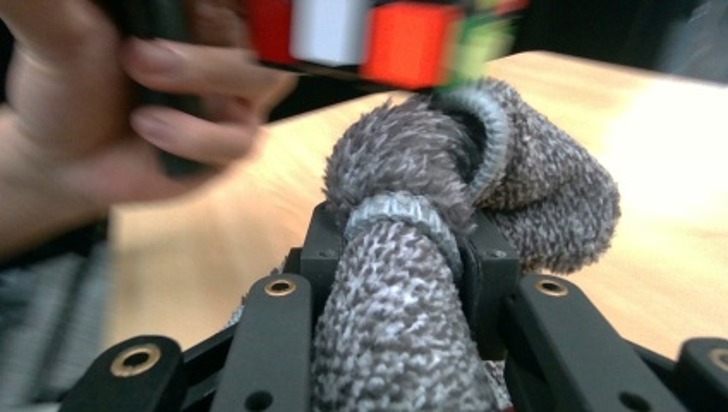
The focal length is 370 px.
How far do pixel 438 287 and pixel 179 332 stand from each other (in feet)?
0.656

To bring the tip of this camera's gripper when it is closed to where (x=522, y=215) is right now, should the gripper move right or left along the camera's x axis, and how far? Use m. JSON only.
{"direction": "right", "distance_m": 0.036}

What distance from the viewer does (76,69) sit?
13.4cm

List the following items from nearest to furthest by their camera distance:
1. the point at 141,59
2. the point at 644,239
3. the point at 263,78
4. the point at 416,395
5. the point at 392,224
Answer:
1. the point at 416,395
2. the point at 392,224
3. the point at 141,59
4. the point at 263,78
5. the point at 644,239

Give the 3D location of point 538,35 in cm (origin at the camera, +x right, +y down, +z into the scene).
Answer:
(62.8, -61.2, 133.0)

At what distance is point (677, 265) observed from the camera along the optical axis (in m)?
0.215

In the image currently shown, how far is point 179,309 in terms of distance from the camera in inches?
8.96

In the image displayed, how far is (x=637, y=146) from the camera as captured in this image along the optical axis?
12.72 inches

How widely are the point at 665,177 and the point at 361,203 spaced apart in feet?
1.009

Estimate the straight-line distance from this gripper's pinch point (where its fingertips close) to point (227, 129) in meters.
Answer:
0.086

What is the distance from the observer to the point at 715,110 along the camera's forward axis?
1.186 ft

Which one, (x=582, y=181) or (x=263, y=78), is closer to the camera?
(x=582, y=181)

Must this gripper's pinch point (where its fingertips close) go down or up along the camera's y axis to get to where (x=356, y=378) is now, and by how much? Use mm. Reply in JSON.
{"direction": "down", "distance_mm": 18}

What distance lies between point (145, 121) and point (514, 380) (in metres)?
0.150

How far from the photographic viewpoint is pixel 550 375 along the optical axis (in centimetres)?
5.5

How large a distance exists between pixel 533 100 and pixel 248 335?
0.446m

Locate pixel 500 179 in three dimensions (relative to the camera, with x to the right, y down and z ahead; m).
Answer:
(0.034, -0.006, 0.091)

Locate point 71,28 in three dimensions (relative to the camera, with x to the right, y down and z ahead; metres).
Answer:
(-0.097, -0.059, 0.124)

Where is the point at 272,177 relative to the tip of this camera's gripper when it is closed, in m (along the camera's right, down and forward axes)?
(-0.093, -0.032, 0.233)

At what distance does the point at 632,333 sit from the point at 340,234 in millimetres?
179

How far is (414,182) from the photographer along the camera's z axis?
0.080 meters

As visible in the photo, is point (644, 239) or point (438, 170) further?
point (644, 239)

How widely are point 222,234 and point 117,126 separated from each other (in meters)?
0.137

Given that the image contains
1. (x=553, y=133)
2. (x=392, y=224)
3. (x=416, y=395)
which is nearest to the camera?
(x=416, y=395)

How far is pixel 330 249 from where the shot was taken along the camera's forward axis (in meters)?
0.079

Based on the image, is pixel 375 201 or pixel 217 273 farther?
pixel 217 273

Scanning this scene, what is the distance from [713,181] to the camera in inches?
10.78
